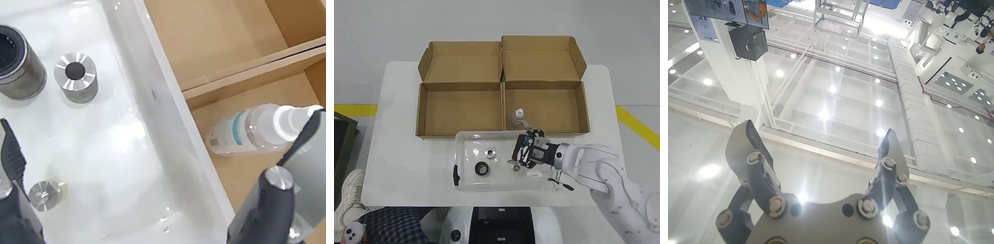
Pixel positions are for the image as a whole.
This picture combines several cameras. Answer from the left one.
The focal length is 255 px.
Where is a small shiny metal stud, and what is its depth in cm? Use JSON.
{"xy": [45, 192], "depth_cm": 20.6}
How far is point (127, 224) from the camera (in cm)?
25.5
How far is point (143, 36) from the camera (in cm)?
21.2
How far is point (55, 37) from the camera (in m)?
0.290
